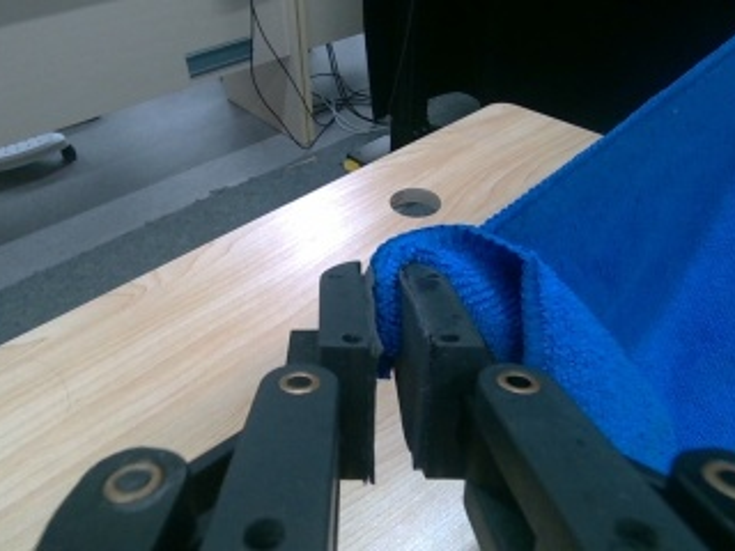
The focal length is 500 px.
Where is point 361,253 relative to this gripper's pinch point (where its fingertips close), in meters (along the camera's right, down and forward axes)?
(-0.007, -0.026, 0.320)

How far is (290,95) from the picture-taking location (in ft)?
5.560

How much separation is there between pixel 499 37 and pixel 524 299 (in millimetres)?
1497

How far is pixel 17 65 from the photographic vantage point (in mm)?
1099

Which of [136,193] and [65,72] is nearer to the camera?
[65,72]

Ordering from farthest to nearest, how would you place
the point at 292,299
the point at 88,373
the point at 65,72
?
the point at 65,72, the point at 292,299, the point at 88,373

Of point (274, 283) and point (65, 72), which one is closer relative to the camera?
point (274, 283)

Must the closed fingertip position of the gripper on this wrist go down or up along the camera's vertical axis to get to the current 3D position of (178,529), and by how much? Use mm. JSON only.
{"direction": "down", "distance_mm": 20}

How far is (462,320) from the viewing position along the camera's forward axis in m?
0.083

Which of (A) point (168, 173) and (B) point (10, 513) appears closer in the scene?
(B) point (10, 513)

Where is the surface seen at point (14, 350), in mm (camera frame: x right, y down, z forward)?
(-264, 56, 351)

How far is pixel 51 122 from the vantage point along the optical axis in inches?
47.71

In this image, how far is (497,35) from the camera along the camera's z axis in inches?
55.76

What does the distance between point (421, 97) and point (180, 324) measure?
4.497 feet

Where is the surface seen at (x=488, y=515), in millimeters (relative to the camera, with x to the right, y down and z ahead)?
(16, 32, 67)

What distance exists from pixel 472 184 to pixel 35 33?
3.782 ft

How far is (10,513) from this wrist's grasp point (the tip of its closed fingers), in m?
0.285

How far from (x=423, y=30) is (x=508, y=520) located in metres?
1.551

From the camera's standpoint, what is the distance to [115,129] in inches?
72.81

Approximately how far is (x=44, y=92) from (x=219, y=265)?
109.6cm

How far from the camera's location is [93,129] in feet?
6.066

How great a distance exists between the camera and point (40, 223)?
4.680 ft

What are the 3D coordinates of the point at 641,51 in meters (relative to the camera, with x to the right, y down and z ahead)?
(0.601, -0.494, 1.139)

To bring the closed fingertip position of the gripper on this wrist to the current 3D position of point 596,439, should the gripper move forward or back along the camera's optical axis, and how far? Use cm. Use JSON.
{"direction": "back", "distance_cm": 5.5}

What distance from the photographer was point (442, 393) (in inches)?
3.05

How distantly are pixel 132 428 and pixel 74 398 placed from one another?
52 mm

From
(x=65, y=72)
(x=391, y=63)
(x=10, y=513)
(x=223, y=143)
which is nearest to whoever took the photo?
(x=10, y=513)
